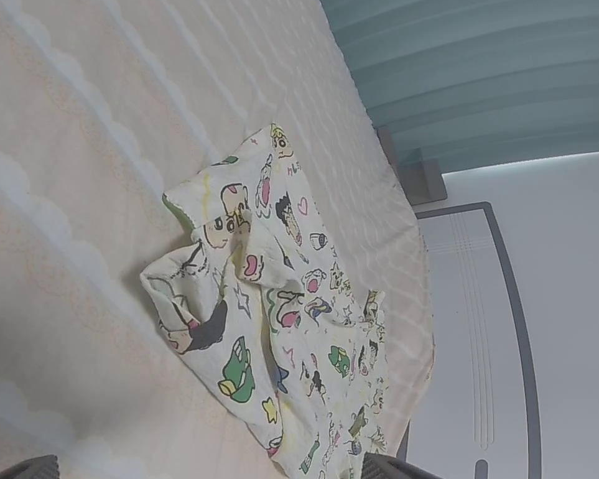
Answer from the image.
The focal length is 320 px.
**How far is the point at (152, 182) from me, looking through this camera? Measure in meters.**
0.192 meters

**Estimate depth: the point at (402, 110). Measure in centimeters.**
169.2 centimeters

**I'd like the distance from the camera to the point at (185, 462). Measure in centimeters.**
16.4 centimeters

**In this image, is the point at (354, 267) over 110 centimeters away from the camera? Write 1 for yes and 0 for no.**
0

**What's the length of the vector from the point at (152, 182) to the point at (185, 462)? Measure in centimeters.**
18.4 centimeters

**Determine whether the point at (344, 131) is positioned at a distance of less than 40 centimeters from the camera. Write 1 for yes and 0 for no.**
0

